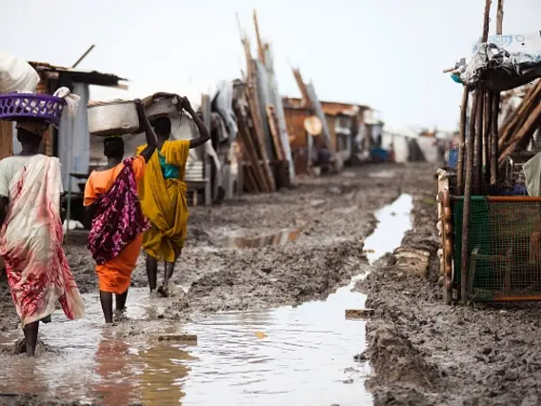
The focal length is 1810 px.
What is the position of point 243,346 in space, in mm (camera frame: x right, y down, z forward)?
(-198, 1045, 13200)

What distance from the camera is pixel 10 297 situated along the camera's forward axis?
1646 cm

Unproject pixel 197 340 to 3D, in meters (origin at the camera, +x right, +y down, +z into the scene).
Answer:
(-0.55, 1.03, 13.58)

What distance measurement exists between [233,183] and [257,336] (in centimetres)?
3381

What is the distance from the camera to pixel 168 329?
14.3 metres

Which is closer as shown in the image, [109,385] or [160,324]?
[109,385]

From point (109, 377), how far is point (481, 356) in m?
2.49

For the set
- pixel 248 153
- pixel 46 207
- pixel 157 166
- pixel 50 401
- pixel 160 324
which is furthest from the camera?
pixel 248 153

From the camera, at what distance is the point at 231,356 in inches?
493

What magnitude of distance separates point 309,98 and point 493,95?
183ft

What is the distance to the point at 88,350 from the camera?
42.1ft

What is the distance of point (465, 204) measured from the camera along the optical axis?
608 inches

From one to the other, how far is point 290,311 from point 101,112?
9.87ft

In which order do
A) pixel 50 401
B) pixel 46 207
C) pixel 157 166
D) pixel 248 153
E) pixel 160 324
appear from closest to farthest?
pixel 50 401 → pixel 46 207 → pixel 160 324 → pixel 157 166 → pixel 248 153

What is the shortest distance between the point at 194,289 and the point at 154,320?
2.89m

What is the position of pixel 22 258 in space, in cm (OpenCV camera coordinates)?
(-163, 37, 1188)

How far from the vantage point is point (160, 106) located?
16.8 metres

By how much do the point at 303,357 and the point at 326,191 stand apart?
41.3m

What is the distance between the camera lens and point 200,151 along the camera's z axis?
40.0m

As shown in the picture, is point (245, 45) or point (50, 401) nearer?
point (50, 401)

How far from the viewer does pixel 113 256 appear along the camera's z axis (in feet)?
47.7

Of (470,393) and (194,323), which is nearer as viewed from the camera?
(470,393)

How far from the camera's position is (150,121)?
1732 centimetres
